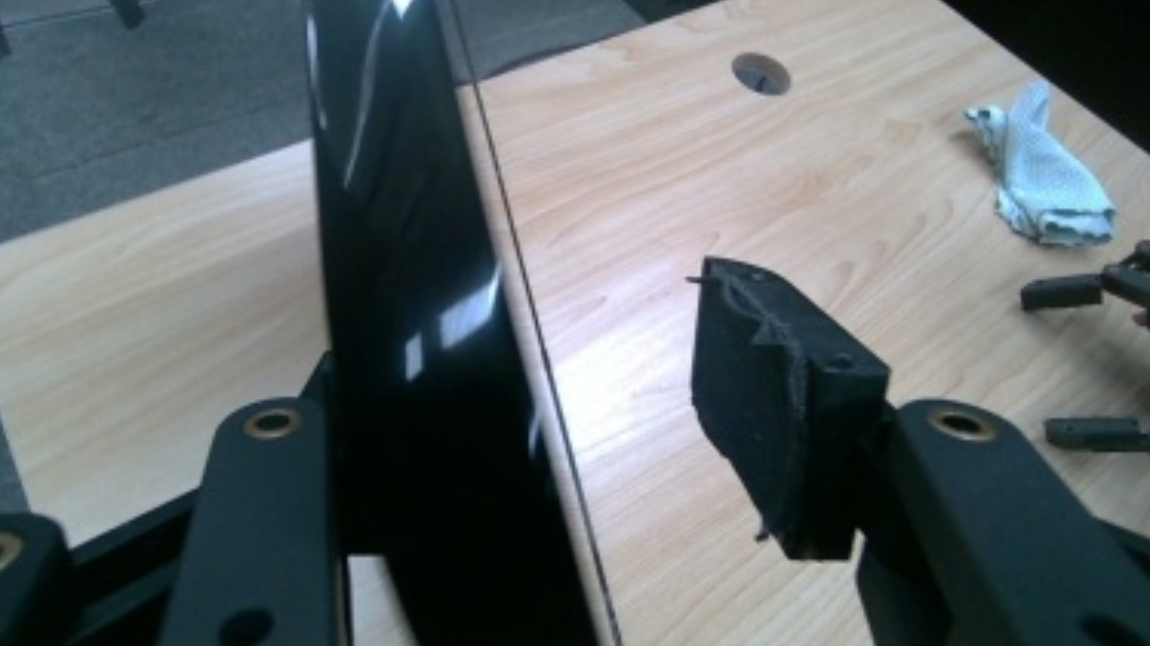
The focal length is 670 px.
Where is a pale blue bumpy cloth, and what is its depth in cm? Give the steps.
Position in the image: (1053, 204)
Edge pixels: (1001, 109), (1074, 244)
Size in pixels = sqrt((1074 - 1001)^2 + (244 - 109)^2) = 153 px
Actual size: about 11.2 cm
Distance = focal length * actual size / size in pixels = 670 * 11.2 / 153 = 49.0 cm
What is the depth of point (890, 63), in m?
0.564
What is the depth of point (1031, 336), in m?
0.431
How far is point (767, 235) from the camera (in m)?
0.442
